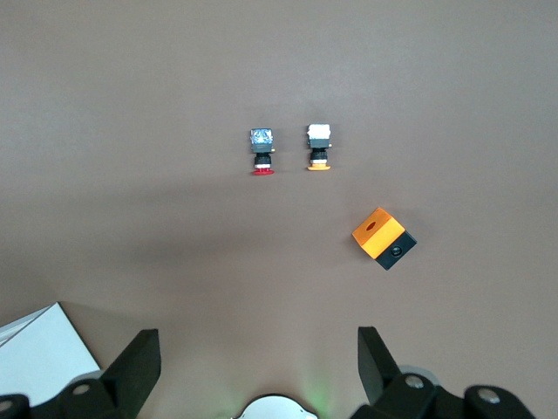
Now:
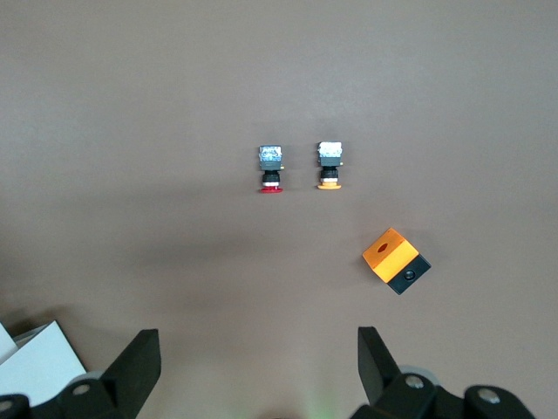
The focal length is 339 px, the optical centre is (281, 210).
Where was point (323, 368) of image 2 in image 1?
[317, 344]
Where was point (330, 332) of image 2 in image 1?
[323, 308]
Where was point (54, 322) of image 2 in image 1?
[56, 304]
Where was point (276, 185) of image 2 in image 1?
[268, 167]
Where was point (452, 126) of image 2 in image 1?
[436, 107]
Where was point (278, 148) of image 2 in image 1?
[269, 131]
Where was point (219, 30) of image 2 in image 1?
[209, 16]
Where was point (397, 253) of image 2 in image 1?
[384, 230]
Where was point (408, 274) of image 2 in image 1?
[395, 250]
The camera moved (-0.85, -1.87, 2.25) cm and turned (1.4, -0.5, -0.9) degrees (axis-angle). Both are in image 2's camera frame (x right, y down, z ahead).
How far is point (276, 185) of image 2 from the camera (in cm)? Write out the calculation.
Same point in image 1: (268, 167)
Lens distortion: small
Corrected for the turn = (268, 167) rotated by (-1.4, 0.5, 0.9) degrees = (272, 175)
Parallax in y = 175 − 185 = -10 px
Pixels from centre = 175 − 210 = -35 px
Depth = (focal length × move down − pixels from centre × move ahead) ÷ parallax = (339 × (-1.87) − (-35) × 2.25) ÷ (-10) = (-633.93 − (-78.75)) ÷ (-10) = -555.18 ÷ (-10) = 55.5 cm
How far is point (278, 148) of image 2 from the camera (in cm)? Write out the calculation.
Same point in image 1: (269, 131)
Lens distortion: small
Corrected for the turn = (269, 131) rotated by (-1.4, 0.5, 0.9) degrees = (273, 140)
Parallax in y = 140 − 148 = -8 px, too small to triangulate
Estimated depth ≈ 54.1 cm
